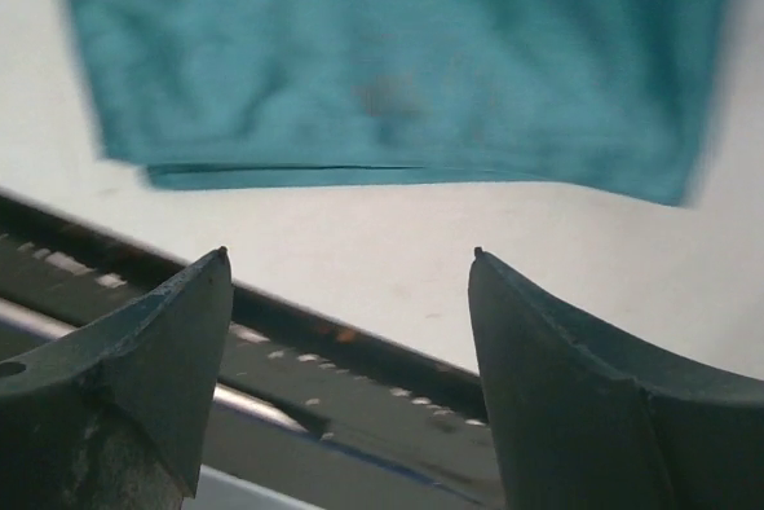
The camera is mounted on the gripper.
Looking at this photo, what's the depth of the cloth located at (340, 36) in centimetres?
21.6
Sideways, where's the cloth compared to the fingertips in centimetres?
left 0.4
